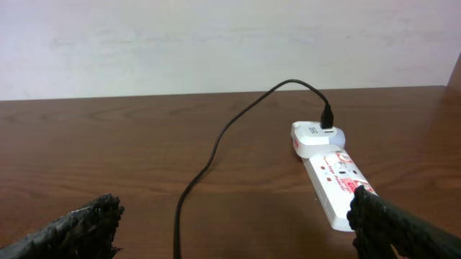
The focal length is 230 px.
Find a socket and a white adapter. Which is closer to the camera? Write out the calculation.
Socket: pixel (331, 183), depth: about 29.4 cm
White adapter: pixel (317, 137), depth: about 32.7 cm
Comparison: 29.4 < 32.7
Answer: socket
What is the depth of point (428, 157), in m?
0.366
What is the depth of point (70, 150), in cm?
42.1
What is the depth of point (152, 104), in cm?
57.3
